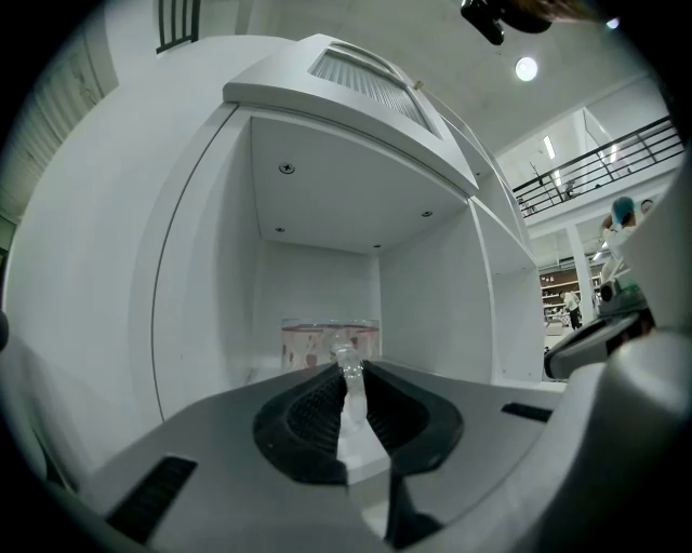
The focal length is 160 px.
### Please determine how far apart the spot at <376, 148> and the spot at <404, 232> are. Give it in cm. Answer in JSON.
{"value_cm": 16.3}

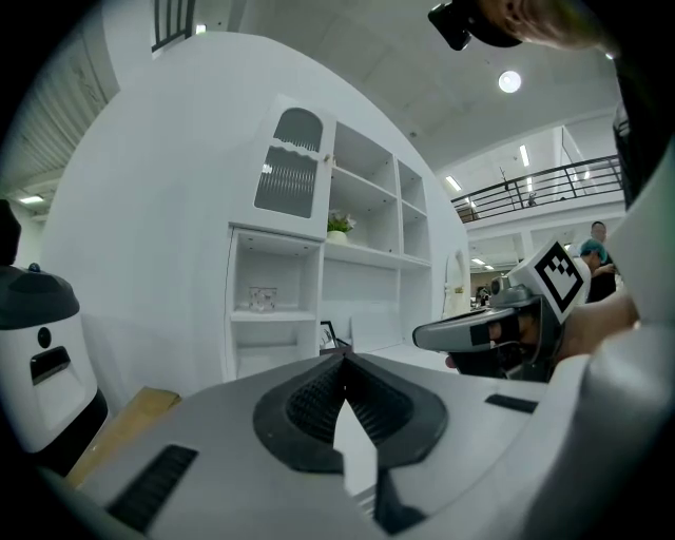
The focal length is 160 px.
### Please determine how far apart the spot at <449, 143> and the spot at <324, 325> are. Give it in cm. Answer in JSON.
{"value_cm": 599.2}

